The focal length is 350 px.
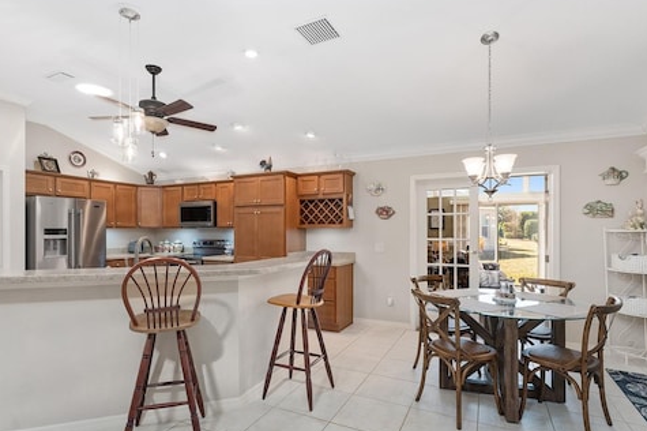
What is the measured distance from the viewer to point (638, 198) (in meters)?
3.77

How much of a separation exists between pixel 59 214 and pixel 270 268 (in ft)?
12.7

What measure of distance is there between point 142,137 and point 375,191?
3.66 metres

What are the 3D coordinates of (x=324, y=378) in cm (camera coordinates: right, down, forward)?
(1, 148, 311)

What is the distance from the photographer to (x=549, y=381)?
306cm

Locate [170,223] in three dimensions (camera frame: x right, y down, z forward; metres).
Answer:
(-2.80, 0.15, 6.29)

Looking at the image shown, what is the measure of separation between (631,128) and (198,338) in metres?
4.73

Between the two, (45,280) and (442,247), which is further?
(442,247)

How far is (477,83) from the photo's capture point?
340cm

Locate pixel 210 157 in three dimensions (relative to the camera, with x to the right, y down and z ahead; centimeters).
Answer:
(-193, -97, 588)

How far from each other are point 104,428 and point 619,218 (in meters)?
5.11

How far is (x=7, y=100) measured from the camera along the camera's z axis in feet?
13.5

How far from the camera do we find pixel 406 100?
3.76 metres

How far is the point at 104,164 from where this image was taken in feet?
19.4

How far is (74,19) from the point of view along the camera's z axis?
275 cm

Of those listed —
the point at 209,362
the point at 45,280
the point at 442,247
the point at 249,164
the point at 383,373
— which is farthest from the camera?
the point at 249,164

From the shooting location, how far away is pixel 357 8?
2532 millimetres

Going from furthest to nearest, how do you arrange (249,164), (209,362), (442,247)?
(249,164), (442,247), (209,362)

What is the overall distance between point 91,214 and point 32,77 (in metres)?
2.09

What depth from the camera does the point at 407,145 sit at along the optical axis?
15.7 feet

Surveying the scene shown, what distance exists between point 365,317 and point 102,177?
16.2ft

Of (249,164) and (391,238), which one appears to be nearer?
(391,238)

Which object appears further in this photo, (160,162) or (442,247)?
(160,162)
